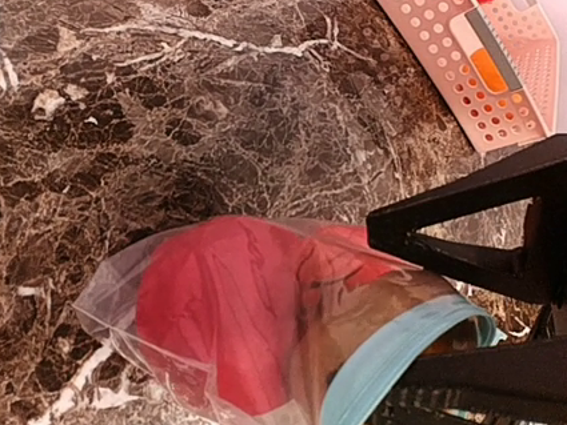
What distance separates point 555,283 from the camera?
5.88 inches

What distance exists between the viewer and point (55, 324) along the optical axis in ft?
0.540

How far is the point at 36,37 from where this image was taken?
0.185 metres

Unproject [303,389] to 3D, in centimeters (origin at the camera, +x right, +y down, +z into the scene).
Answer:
(0.6, 5.3, 13.1)

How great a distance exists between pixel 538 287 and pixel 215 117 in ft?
0.580

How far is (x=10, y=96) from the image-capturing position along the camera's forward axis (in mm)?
172

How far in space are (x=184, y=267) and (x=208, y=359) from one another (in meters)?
0.031

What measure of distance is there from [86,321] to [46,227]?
0.138 feet

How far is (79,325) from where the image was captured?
0.171m

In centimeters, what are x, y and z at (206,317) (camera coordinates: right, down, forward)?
(-2.5, 3.3, 14.1)

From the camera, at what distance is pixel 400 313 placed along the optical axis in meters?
0.106

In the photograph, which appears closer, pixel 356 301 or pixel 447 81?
pixel 356 301

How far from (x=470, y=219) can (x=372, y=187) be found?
5.34 inches

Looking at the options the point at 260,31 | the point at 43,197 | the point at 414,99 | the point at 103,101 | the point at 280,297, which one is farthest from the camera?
the point at 414,99

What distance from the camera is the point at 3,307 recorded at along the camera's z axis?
0.501 ft

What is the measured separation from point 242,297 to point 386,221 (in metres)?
0.054

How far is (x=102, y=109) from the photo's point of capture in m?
0.200

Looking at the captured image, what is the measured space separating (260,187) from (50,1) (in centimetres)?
15.0

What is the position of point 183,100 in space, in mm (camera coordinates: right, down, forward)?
(-52, -58, 230)

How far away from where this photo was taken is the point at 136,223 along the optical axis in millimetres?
198

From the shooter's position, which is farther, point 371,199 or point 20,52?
point 371,199

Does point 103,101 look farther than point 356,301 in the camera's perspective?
Yes

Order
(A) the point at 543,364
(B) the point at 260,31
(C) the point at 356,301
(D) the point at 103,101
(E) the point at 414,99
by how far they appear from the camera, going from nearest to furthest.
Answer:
(A) the point at 543,364 → (C) the point at 356,301 → (D) the point at 103,101 → (B) the point at 260,31 → (E) the point at 414,99
